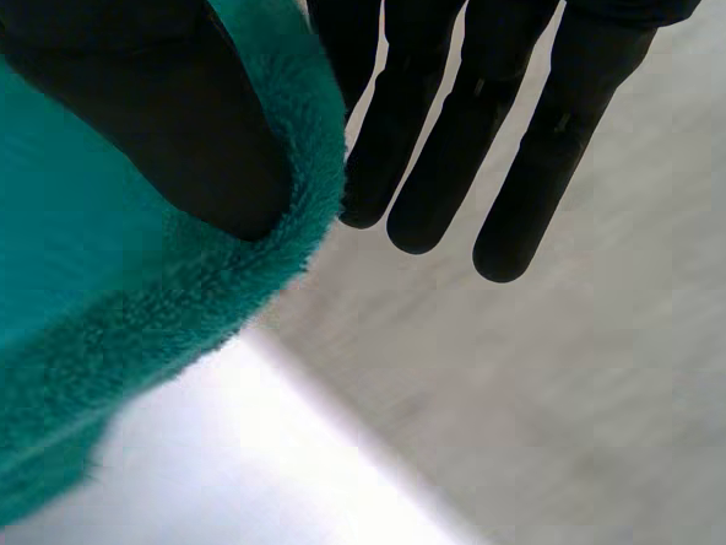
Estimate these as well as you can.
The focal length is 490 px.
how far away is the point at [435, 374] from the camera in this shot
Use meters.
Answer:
Approximately 0.591 meters.
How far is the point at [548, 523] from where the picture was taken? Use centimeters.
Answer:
Approximately 54.5 centimeters.
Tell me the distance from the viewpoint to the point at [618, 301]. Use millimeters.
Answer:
Approximately 526 millimeters.
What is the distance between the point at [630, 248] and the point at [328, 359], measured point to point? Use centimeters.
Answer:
Approximately 38.1 centimeters.
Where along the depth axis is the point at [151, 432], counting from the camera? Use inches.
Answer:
Approximately 14.8 inches.
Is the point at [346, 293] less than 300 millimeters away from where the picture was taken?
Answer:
No.
